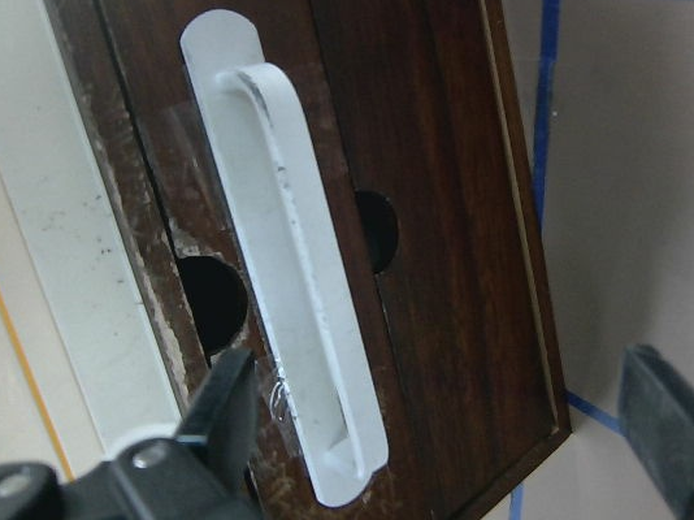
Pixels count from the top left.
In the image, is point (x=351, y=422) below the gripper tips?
yes
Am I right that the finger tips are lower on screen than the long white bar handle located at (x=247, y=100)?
yes
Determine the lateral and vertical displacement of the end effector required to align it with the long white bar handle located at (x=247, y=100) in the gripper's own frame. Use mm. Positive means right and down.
(-62, -63)
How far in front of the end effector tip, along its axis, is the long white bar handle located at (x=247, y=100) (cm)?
6.2
